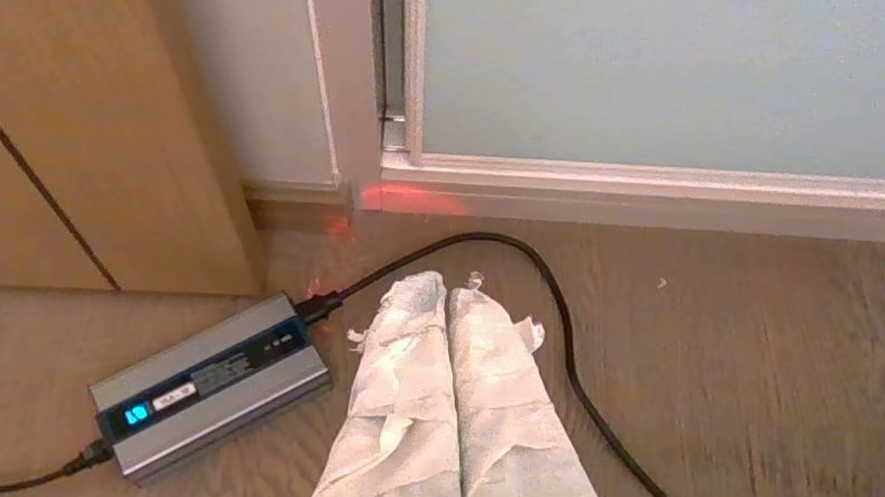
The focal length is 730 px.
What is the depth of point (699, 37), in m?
0.625
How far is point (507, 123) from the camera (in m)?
0.748
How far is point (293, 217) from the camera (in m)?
0.870
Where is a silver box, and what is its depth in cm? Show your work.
Pixel: (212, 386)
Edge pixels: (174, 345), (219, 437)
Apparent size = √((219 - 174)² + (437 - 345)²) = 102 px
Physical size ≈ 11.0 cm
Depth = focal length · physical size / apparent size = 730 · 11.0 / 102 = 78.7 cm
